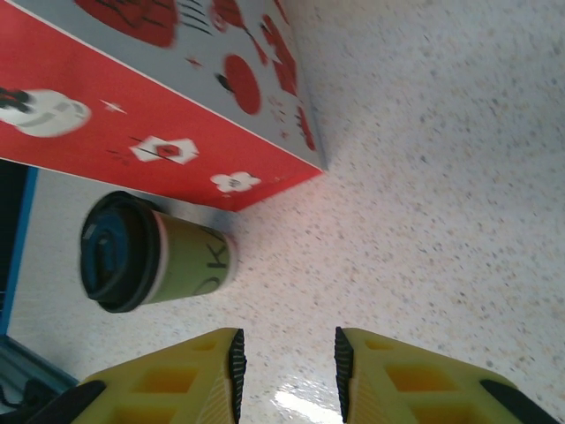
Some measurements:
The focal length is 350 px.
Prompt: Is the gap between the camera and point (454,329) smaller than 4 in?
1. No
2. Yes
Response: 1. No

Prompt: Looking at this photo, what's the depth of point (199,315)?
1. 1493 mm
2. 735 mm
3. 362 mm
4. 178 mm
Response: 3. 362 mm

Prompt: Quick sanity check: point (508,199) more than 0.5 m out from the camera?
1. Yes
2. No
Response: 2. No

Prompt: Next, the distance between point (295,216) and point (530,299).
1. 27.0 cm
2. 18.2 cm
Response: 2. 18.2 cm

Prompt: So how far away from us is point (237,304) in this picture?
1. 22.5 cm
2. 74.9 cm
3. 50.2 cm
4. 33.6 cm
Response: 4. 33.6 cm

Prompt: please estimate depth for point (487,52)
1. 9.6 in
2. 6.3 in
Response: 1. 9.6 in

